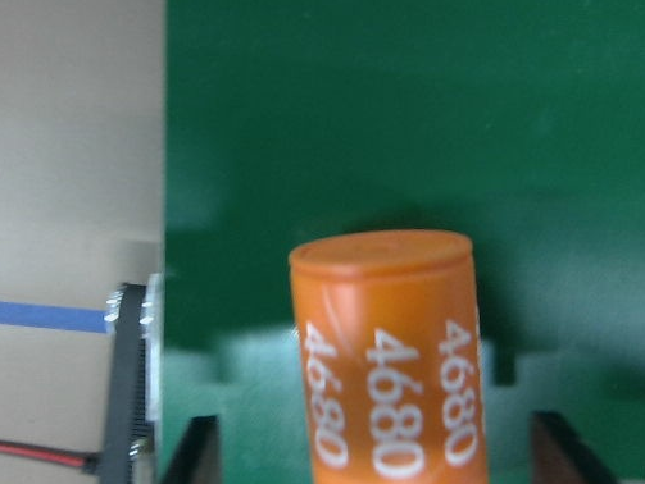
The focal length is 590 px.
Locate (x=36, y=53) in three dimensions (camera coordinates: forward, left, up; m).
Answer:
(0.234, 0.114, 0.075)

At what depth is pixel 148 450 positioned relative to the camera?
0.622 feet

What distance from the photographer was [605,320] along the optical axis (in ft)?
0.55

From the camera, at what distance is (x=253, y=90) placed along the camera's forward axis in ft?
0.53

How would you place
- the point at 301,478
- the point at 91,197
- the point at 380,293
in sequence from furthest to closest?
the point at 91,197 → the point at 301,478 → the point at 380,293

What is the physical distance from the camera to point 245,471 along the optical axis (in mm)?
184

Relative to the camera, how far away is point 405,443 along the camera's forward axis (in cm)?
13.6

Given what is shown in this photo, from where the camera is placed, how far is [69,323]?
25.5 centimetres

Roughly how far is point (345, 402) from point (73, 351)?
0.16 meters

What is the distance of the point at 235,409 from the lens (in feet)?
0.59

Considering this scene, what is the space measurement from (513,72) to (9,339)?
8.99 inches

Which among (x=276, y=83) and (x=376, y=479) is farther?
(x=276, y=83)

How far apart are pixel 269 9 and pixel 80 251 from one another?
0.14 metres

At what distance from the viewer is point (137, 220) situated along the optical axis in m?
0.24

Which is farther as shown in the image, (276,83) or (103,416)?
(103,416)

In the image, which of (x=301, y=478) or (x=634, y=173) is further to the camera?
(x=301, y=478)

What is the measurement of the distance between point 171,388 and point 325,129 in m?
0.09

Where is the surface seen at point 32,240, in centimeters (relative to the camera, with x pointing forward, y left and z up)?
(24.9, 12.1, 0.1)

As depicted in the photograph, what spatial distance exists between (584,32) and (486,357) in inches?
3.65

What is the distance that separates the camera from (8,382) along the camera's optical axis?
10.29 inches

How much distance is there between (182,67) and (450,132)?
7.6cm

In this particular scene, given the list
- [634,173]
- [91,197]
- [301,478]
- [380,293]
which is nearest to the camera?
[380,293]

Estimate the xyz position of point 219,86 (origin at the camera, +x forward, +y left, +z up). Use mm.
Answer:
(163, 28, 43)
